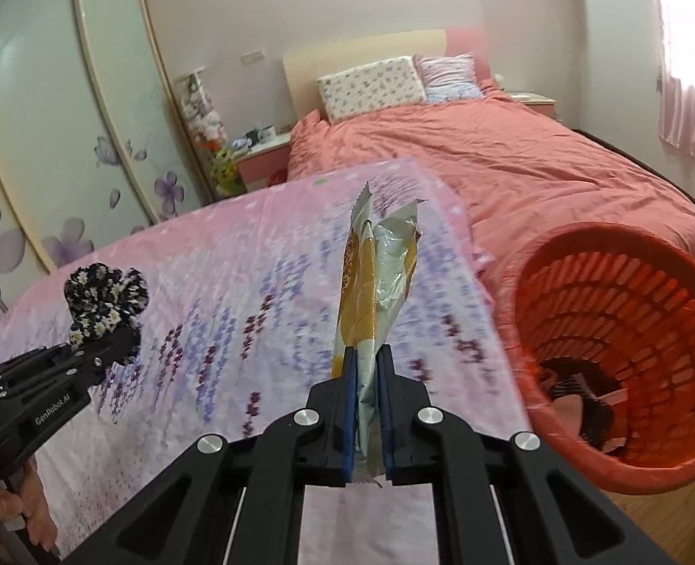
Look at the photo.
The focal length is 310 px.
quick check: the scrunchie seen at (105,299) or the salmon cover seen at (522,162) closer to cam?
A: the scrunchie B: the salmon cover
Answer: A
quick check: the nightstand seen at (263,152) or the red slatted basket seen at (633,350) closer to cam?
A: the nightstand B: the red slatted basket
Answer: B
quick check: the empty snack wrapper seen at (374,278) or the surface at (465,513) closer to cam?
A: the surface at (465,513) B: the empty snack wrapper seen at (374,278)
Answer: A
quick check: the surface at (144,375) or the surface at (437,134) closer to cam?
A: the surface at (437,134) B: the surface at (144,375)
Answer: B
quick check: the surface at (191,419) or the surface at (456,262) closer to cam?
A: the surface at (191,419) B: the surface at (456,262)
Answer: A
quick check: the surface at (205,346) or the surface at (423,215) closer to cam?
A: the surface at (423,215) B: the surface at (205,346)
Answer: B
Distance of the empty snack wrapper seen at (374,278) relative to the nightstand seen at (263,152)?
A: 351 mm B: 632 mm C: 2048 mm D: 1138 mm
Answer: C
